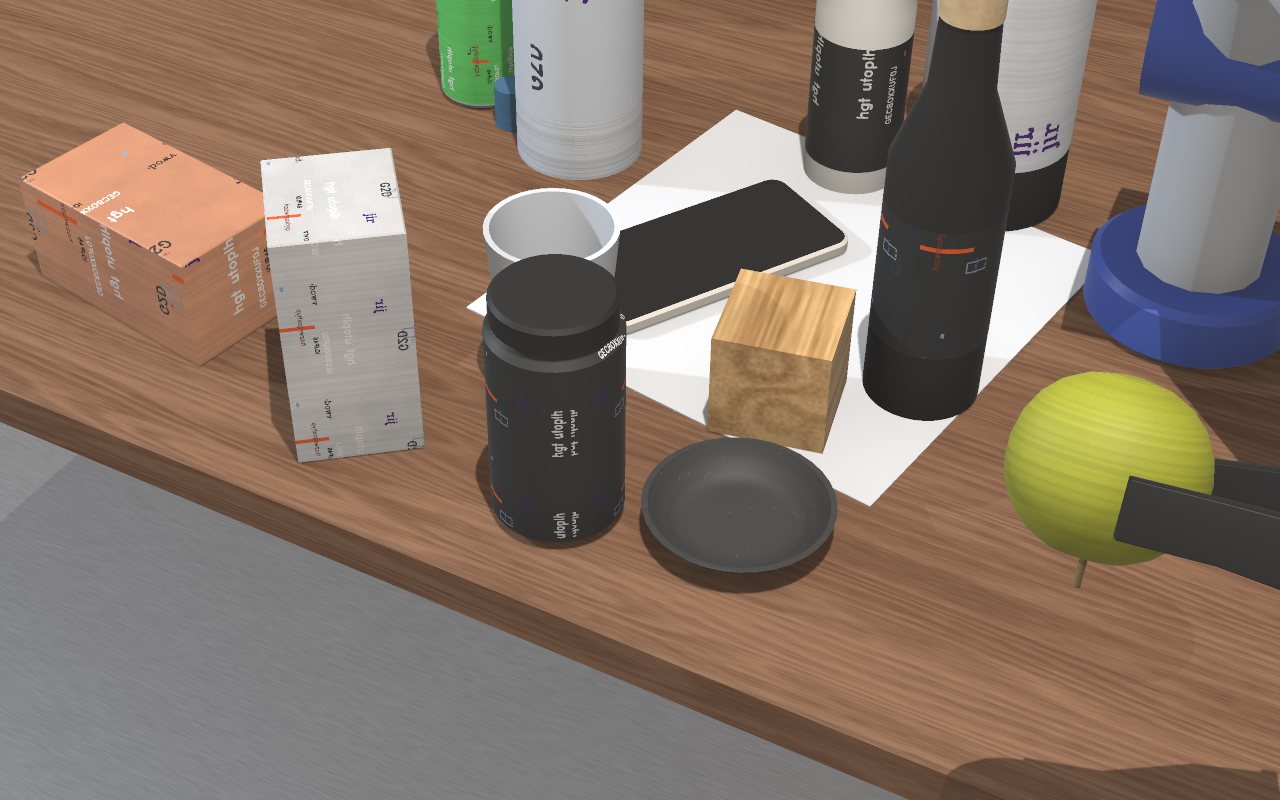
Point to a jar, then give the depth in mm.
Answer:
[555,397], 815 mm

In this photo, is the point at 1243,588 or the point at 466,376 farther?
the point at 466,376

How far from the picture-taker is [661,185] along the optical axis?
1.11m

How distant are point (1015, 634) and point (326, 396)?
1.119 ft

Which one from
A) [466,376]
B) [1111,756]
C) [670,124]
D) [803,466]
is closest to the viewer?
[1111,756]

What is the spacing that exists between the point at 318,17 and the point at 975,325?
1.832 feet

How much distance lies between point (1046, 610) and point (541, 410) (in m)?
0.25

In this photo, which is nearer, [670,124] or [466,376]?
[466,376]

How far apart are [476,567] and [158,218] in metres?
0.26

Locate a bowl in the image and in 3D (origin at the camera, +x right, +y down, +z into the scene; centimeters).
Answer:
(739, 505), at (4.8, 5.0, 89.6)

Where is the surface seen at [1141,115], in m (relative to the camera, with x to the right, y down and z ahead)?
(0.315, -0.179, 1.177)

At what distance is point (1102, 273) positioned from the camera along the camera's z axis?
0.99 metres

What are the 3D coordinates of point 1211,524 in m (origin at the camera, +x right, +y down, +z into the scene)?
(0.168, 0.037, 0.550)

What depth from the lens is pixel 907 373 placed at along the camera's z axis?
93.3 centimetres

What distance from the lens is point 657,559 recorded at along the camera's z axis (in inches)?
34.38

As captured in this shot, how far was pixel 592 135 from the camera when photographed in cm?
109.5

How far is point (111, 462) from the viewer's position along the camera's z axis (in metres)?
0.95

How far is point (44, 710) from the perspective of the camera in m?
1.87

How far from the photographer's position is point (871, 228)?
1078 millimetres
